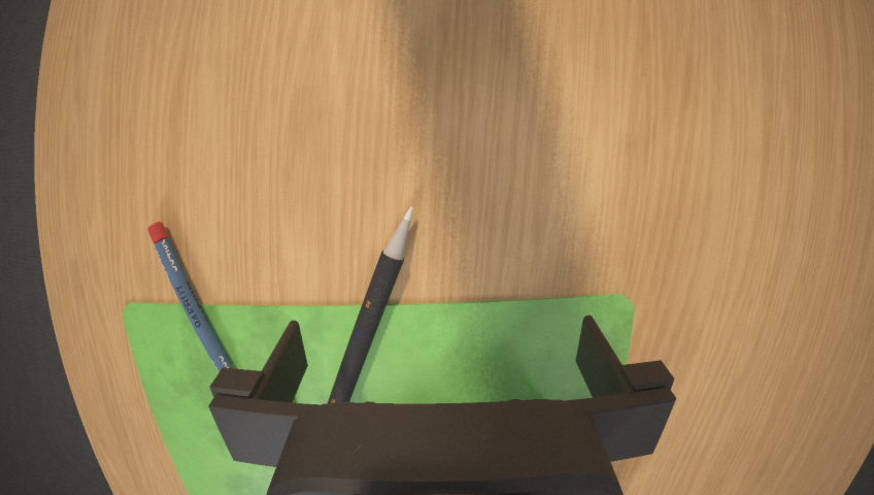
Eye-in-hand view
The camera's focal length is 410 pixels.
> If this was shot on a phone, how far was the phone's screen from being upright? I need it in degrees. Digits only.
77
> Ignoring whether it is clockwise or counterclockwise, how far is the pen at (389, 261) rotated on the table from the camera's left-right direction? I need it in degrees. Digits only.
68
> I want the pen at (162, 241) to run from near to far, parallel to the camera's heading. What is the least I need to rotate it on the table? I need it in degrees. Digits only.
23
